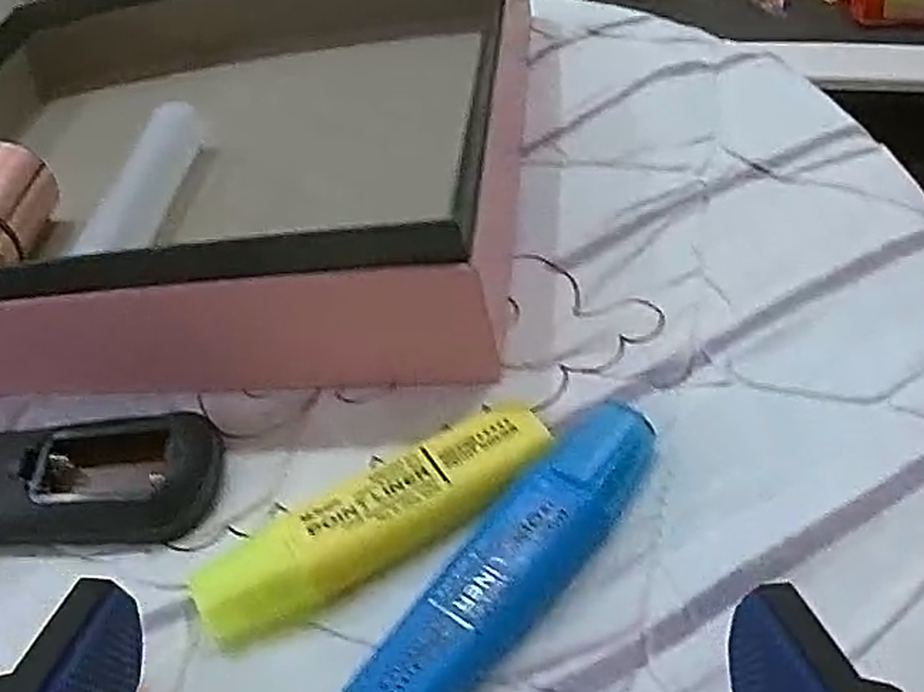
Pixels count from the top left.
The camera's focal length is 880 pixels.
Question: Depth of the white roll from the viewer (millimeters)? A rough figure will do.
Answer: 349 mm.

Question: How far from the camera would you say the yellow highlighter near <378, 517> is (millimeters)? A rough figure will do.
Answer: 220 mm.

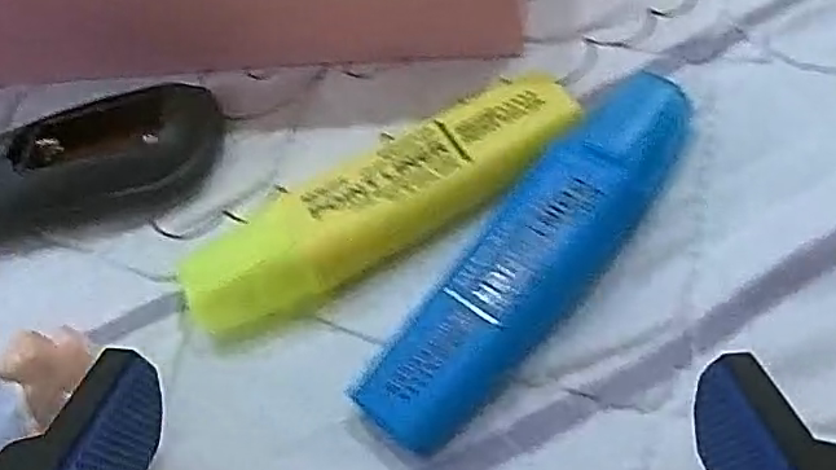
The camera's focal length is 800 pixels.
Question: Depth of the blue highlighter near <592, 187> from the viewer (millimeters)? A rough figure will do.
Answer: 170 mm.

Question: How far from the camera would you say the yellow highlighter near <355, 216> is (millimeters)? A rough figure will do.
Answer: 179 mm.

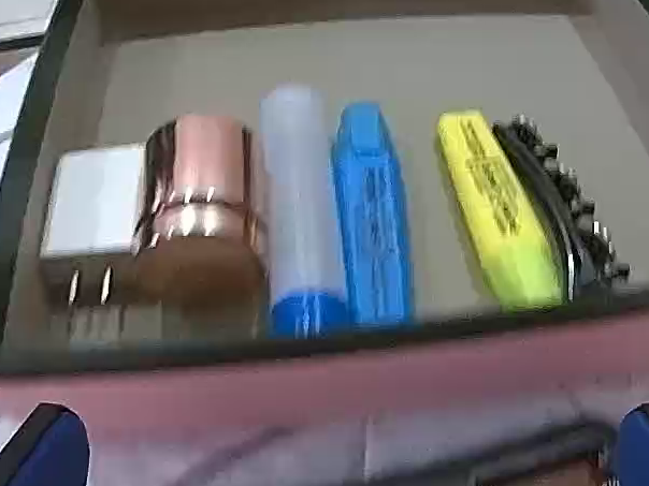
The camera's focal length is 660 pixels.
Question: Depth of the yellow highlighter from the viewer (millimeters)? A rough figure will do.
Answer: 234 mm.

Question: How far from the camera would you say the copper cylinder is (millimeters)? A rough figure will do.
Answer: 200 mm.

